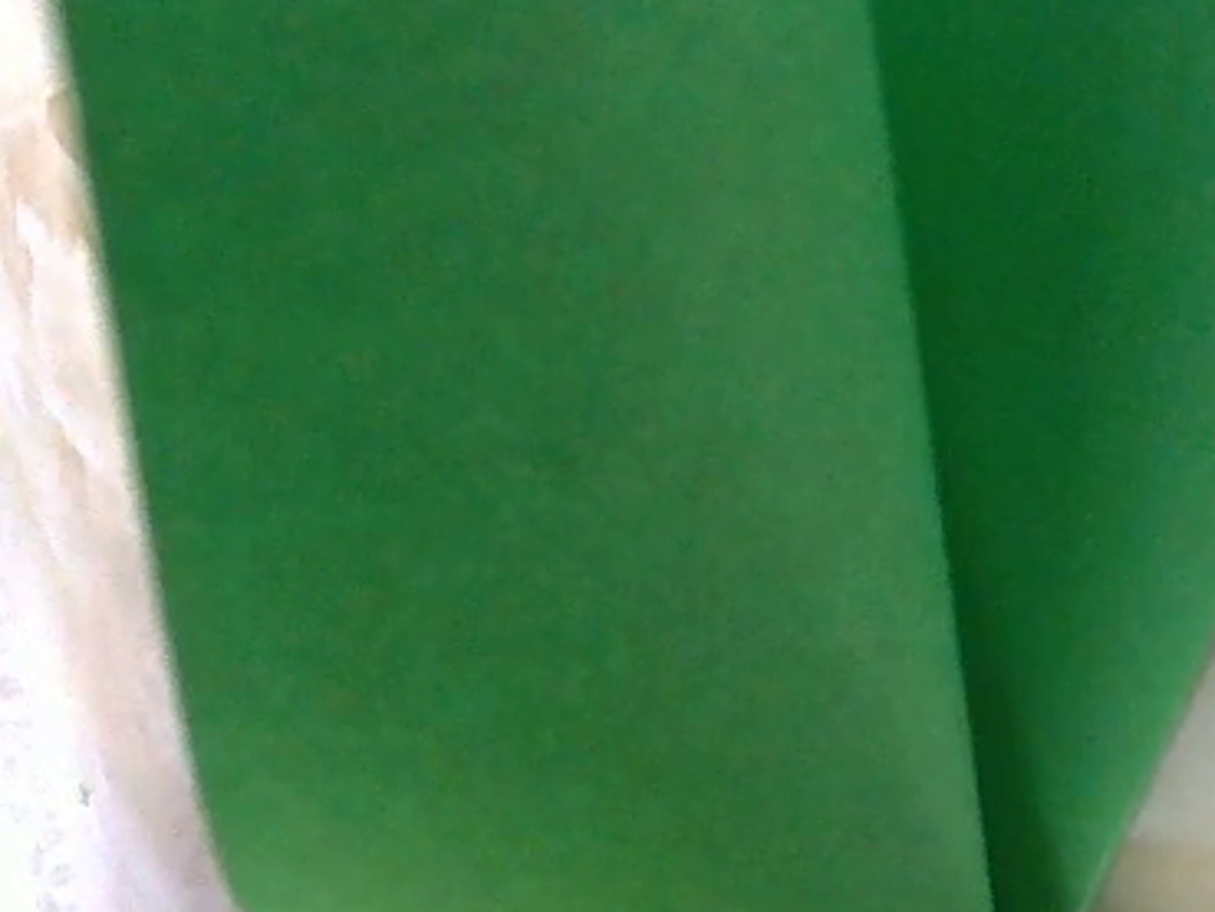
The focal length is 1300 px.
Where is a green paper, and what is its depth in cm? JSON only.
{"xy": [475, 74], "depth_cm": 5.1}
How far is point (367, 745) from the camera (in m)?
0.06
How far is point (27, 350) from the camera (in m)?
0.17
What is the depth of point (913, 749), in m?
0.06
